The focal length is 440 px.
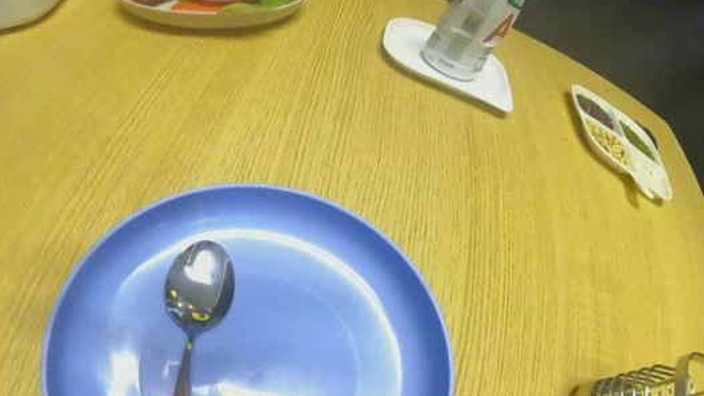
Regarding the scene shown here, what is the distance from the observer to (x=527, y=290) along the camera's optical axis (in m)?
0.298

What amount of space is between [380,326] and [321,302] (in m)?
0.036

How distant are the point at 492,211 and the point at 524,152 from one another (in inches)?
4.30

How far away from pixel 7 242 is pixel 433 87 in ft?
1.264

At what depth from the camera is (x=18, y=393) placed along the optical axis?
0.512 ft

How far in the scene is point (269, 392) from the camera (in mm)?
195

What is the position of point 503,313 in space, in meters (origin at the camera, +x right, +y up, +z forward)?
(0.106, -0.081, 0.279)

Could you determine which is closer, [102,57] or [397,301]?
[397,301]

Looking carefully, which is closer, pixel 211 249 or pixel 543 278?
pixel 211 249

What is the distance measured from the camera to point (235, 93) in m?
0.337

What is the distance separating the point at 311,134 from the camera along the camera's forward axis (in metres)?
0.326

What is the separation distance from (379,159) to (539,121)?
23.5cm

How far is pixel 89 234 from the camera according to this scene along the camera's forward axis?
227mm

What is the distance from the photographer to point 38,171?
0.806 ft

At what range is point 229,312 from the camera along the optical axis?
215mm

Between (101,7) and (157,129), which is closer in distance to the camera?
(157,129)

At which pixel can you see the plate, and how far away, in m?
[360, 351], 0.222 m

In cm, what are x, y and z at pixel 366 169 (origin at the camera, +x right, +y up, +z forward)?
(1.1, 2.4, 31.9)
